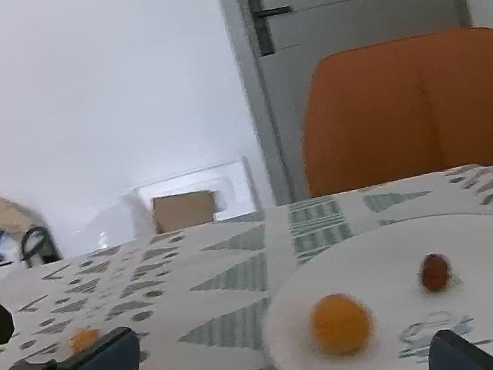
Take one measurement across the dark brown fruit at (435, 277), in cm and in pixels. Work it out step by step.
Real size ≈ 2.7 cm
Opposite edges: (435, 253), (435, 292)
Size in the image = 292 − 253 = 39 px
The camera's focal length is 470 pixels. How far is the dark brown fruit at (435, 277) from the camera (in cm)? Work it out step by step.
Distance = focal length × real size / size in the image = 470 × 2.7 / 39 = 32.5 cm
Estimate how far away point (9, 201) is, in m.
1.859
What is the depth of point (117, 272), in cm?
51.4
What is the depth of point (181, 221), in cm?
181.0
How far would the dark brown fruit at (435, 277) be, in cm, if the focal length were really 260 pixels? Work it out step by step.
Distance = focal length × real size / size in the image = 260 × 2.7 / 39 = 18.0 cm
